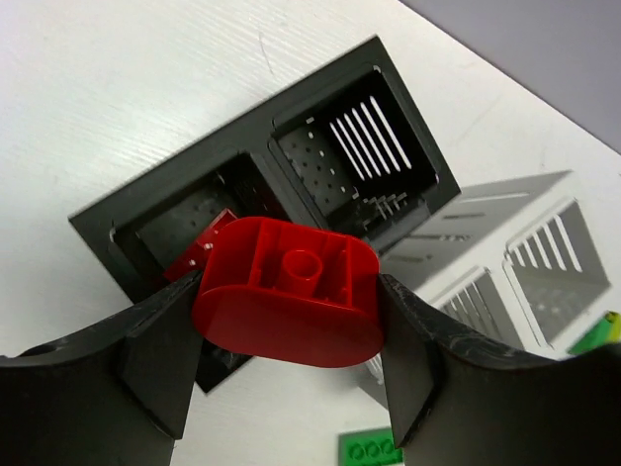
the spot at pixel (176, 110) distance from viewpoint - 30.7 centimetres
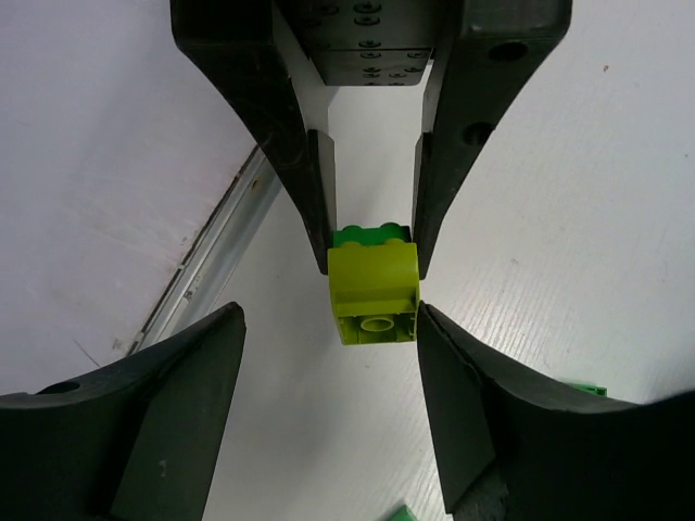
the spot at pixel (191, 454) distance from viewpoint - 10.3 centimetres
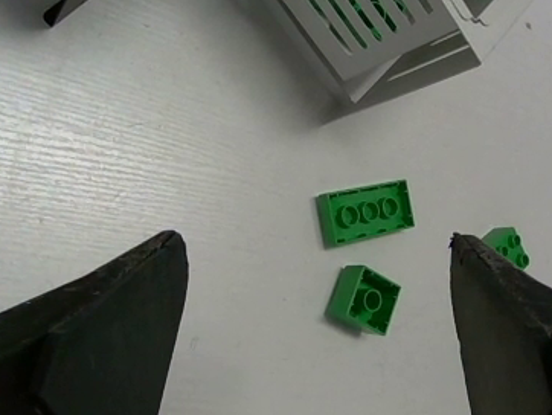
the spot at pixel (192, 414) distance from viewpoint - 31.6 centimetres
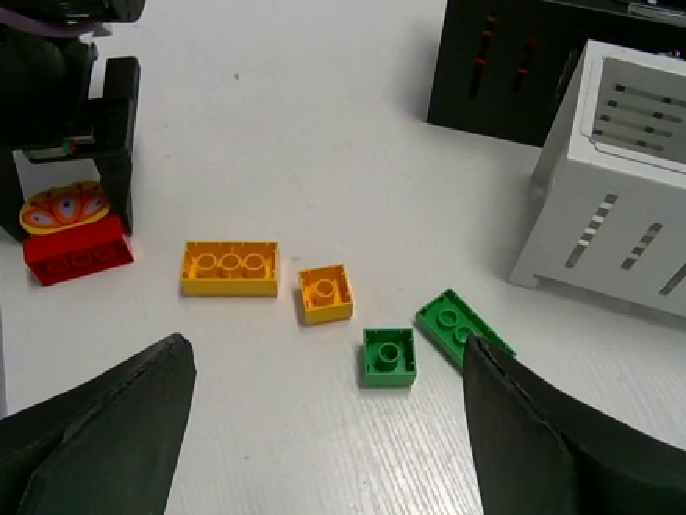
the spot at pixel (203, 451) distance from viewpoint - 36.6 centimetres
